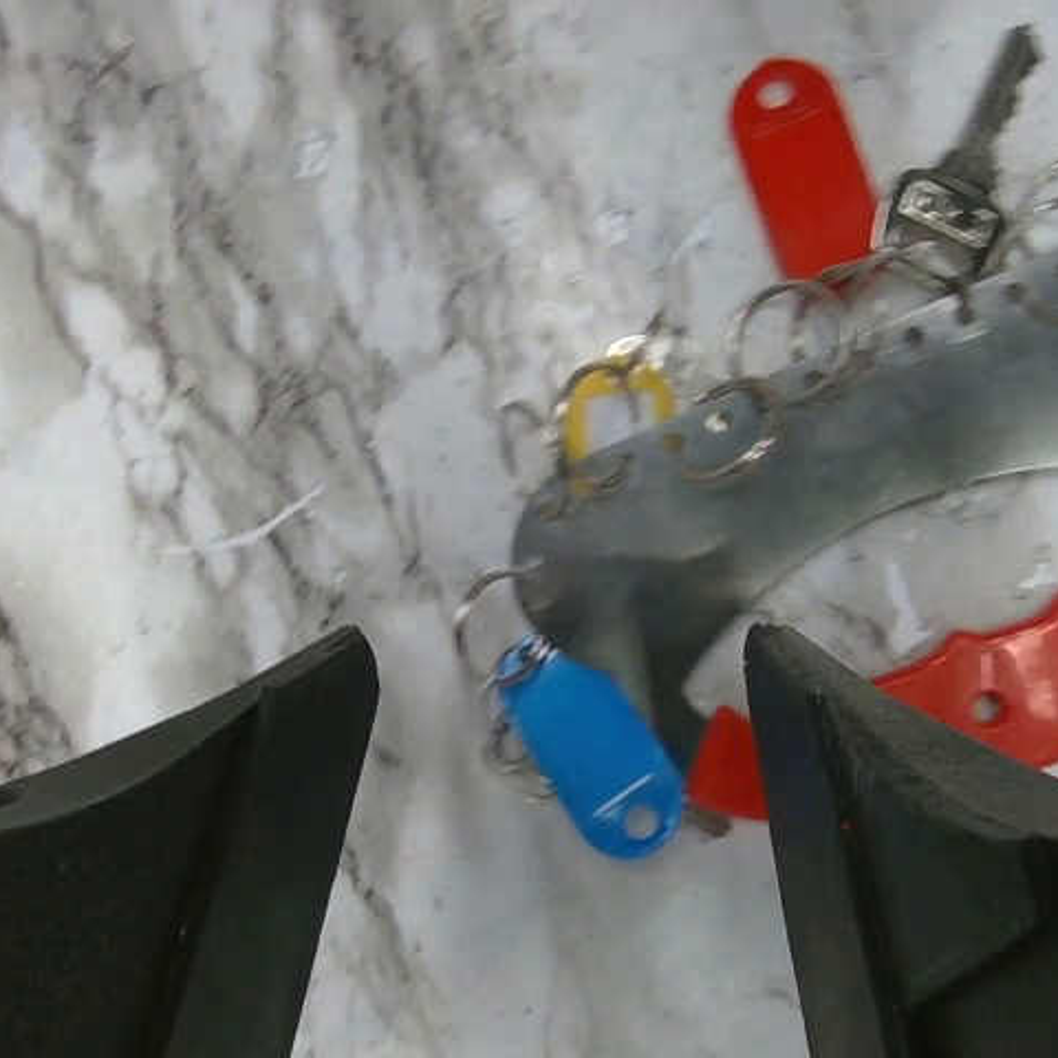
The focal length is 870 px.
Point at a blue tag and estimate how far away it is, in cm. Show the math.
Location: (620, 787)
Edges: (524, 639), (658, 847)
Size in pixels = √((658 − 524)² + (847 − 639)²) = 247 px
True size ≈ 4.8 cm
Depth = focal length × true size / size in pixels = 870 × 4.8 / 247 = 16.9 cm
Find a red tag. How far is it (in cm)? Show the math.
Location: (792, 131)
Edges: (766, 62), (838, 263)
Size in pixels = √((838 − 766)² + (263 − 62)²) = 214 px
True size ≈ 4.3 cm
Depth = focal length × true size / size in pixels = 870 × 4.3 / 214 = 17.5 cm
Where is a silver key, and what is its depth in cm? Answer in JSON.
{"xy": [942, 203], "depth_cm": 16.7}
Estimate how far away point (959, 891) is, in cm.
6.4
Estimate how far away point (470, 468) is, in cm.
18.1
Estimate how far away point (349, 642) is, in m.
0.134
